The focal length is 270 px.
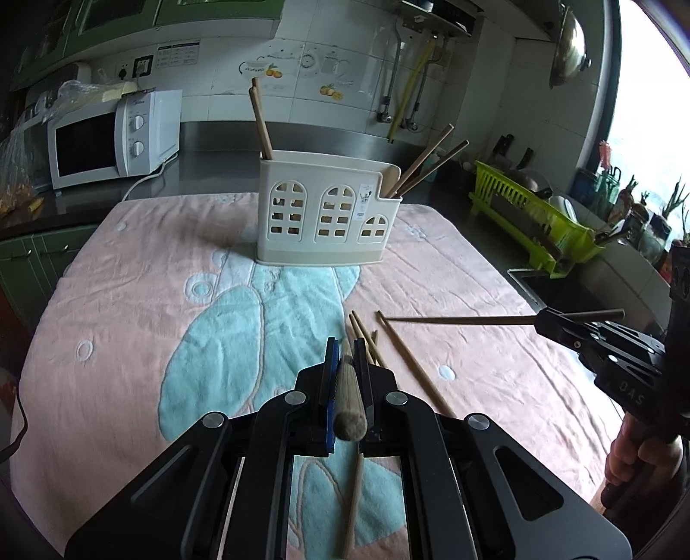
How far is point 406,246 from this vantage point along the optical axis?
1.583 ft

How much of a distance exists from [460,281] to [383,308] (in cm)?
17.7

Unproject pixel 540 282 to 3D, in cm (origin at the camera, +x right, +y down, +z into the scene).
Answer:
(50.3, 1.2, 56.3)

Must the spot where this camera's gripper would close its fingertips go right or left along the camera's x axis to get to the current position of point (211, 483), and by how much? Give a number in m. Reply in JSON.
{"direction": "left", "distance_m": 0.033}

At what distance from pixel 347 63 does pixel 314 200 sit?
2.996 feet

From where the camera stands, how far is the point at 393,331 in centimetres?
30.1

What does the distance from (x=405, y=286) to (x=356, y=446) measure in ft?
0.791

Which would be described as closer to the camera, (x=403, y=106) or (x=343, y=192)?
(x=343, y=192)

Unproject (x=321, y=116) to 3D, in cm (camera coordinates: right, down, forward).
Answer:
(-10.8, -66.0, 93.9)

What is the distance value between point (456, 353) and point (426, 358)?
1.83 inches

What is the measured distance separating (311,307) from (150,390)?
200 millimetres

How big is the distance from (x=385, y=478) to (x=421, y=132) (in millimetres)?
1283

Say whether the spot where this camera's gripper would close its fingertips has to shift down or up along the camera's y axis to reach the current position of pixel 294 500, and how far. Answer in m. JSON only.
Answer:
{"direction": "down", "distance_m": 0.132}

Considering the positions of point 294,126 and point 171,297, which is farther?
point 294,126

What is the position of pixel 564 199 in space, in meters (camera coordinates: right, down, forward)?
(0.601, -0.219, 0.533)

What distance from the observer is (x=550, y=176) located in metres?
0.767

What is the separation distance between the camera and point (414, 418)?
6.9cm

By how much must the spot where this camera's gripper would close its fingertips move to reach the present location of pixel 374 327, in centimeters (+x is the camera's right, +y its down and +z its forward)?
(3.2, 2.2, 17.6)

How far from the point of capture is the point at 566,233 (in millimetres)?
526

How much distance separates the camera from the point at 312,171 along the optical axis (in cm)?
28.8

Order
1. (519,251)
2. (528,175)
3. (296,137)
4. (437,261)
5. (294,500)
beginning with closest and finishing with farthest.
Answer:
(294,500)
(437,261)
(519,251)
(528,175)
(296,137)

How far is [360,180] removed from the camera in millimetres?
311

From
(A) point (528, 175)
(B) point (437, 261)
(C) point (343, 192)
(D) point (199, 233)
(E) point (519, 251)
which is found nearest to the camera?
(C) point (343, 192)

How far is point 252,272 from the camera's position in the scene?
13.17 inches

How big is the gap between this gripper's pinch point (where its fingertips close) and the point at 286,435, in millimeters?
70

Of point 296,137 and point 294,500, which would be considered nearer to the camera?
point 294,500

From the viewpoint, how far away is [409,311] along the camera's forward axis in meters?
0.337
